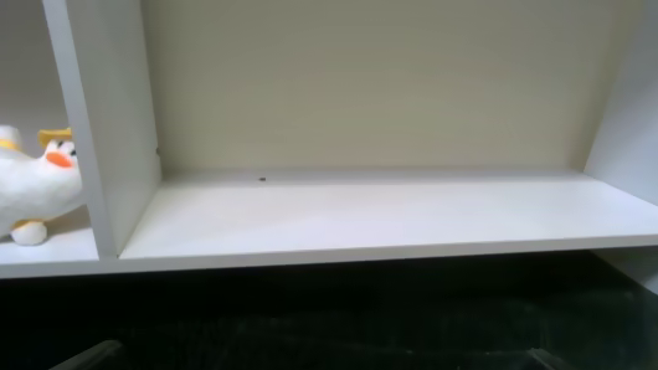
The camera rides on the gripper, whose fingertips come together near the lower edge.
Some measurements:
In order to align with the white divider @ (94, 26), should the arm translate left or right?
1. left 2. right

1. left

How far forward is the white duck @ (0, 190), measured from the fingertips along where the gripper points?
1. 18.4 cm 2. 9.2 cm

1. 18.4 cm

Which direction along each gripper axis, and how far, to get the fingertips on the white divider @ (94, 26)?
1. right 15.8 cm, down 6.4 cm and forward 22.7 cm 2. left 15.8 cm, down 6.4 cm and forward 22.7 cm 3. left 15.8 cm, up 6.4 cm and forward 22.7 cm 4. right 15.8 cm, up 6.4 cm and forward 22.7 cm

3. left 15.8 cm, up 6.4 cm and forward 22.7 cm

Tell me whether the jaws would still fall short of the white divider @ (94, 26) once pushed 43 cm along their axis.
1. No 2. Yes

1. No

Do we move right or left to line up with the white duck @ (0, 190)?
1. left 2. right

1. left

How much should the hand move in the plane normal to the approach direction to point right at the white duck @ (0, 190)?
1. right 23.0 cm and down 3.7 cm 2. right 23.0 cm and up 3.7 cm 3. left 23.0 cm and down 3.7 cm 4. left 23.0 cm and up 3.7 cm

3. left 23.0 cm and down 3.7 cm

